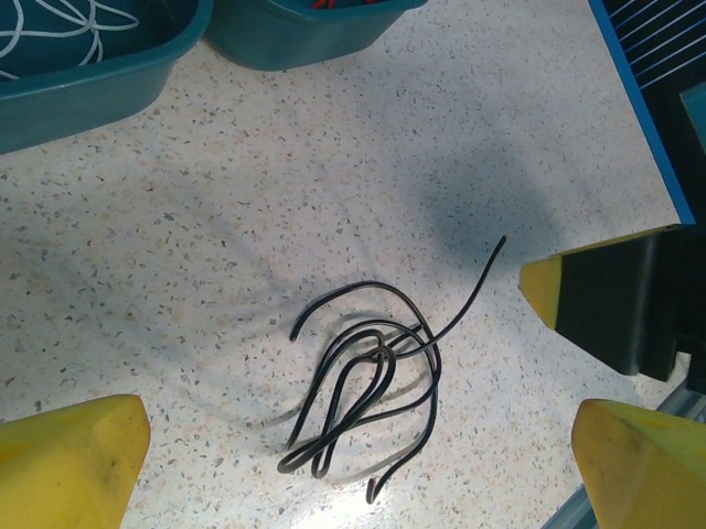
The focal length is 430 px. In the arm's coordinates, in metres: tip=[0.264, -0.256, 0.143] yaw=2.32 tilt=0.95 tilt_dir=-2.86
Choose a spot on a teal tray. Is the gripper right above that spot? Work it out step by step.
Teal tray: at (60, 99)
Spot straight below the gripper: (209, 414)
Offset right in the image ~ -0.079 m
Offset up in the image ~ 0.106 m
Image right, in the arm's axes = (cos(yaw), sin(yaw)) = (cos(2.32), sin(2.32)) = (-0.681, 0.732)
Image up, in the arm's axes = (-sin(yaw), cos(yaw)) = (-0.732, -0.681)
Move = offset right * image right + offset up * image up = -0.079 * (-0.681, 0.732) + 0.106 * (-0.732, -0.681) = (-0.024, -0.130) m
New position = tip + move = (0.264, -0.256) + (-0.024, -0.130) = (0.240, -0.386) m
Length of the move = sqrt((-0.024)**2 + (-0.130)**2) = 0.132 m
Lined up (within 0.02 m)? 0.132 >= 0.02, so no
